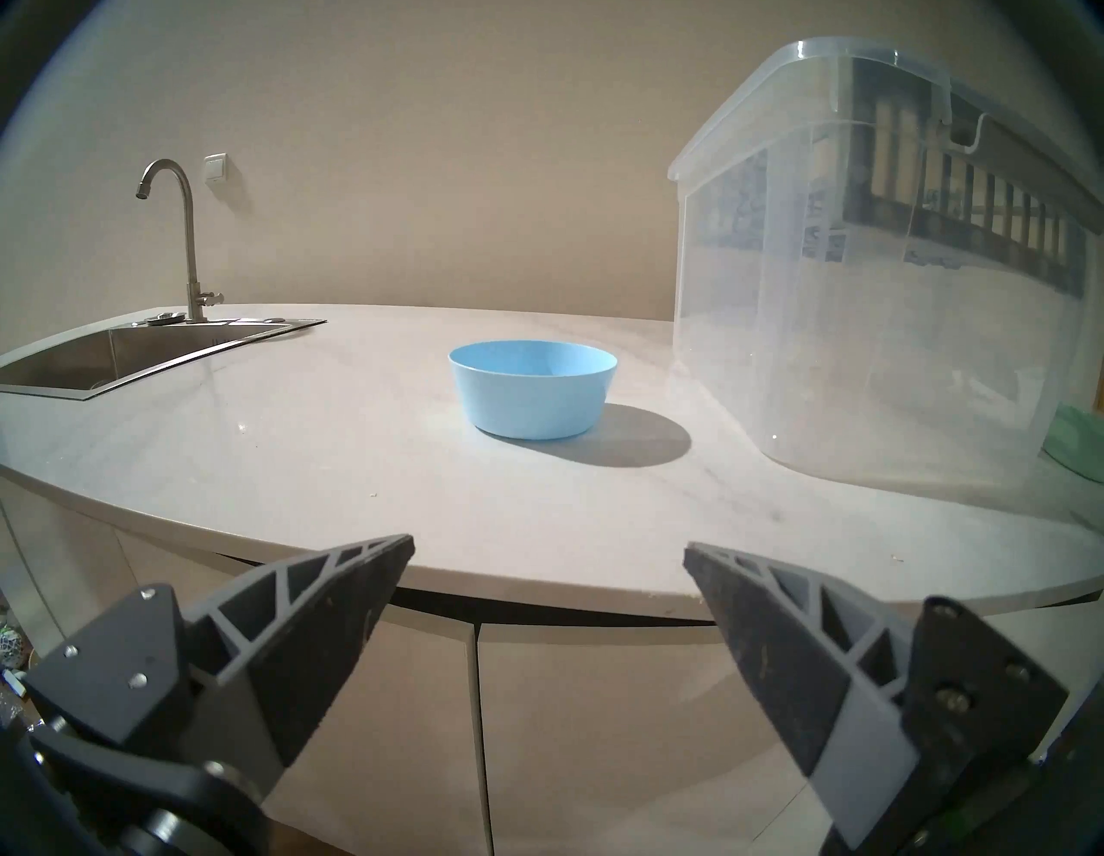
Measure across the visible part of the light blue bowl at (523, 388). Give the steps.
Real size ≈ 9.7 cm
Edge pixels: (458, 389), (607, 389)
Apparent size = 607 - 458 = 149 px
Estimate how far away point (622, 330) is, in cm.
76.2
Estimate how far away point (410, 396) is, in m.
0.35
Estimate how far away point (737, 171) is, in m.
0.28
